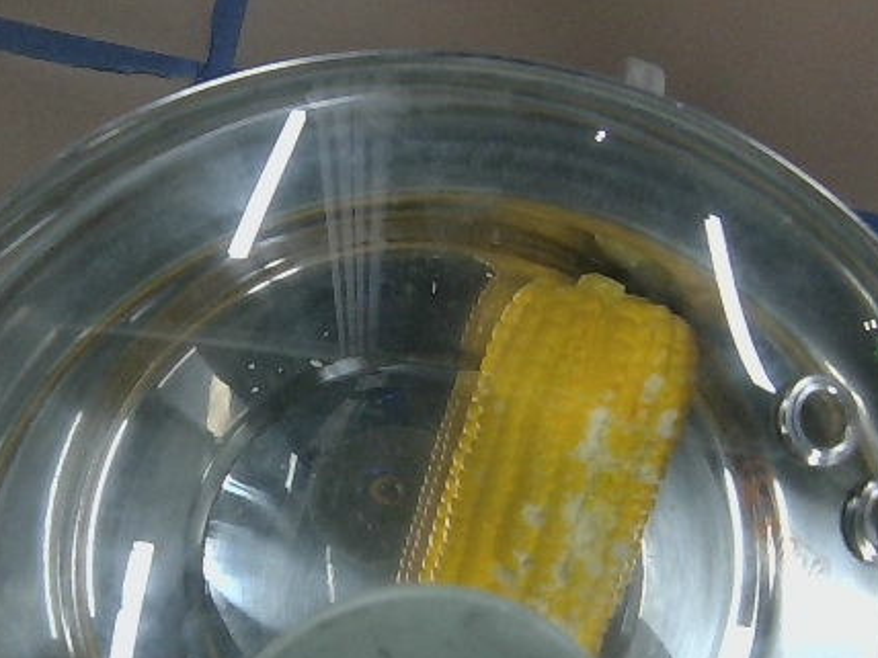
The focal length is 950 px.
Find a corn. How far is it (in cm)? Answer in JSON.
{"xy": [556, 445], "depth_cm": 22.5}
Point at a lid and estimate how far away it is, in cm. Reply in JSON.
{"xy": [109, 447], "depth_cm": 22.2}
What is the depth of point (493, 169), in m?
0.198
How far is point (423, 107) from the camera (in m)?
0.189
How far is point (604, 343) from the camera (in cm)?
22.1
